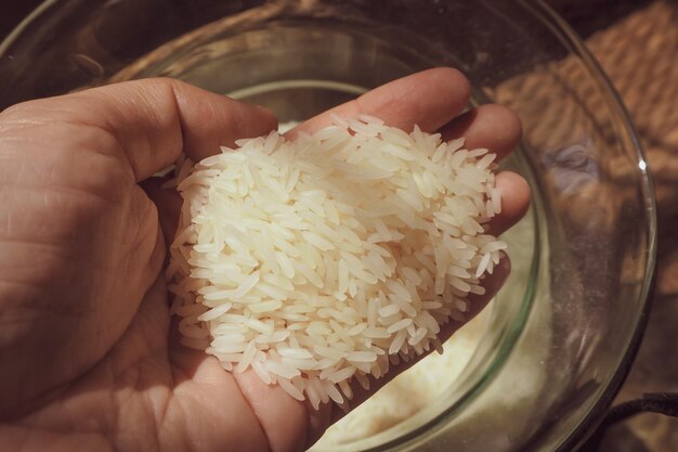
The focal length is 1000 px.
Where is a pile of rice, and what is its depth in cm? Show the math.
Pixel: (330, 253)
Edges: (174, 301), (499, 201)
Span in pixels = √((499 − 174)² + (301 − 201)²) = 340 px
Real span ≈ 8.5 cm
Distance = focal length × real span ÷ span in pixels = 1000 × 8.5 ÷ 340 = 25.0 cm
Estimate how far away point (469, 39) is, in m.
0.323
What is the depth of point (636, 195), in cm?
29.2
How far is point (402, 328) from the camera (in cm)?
24.6
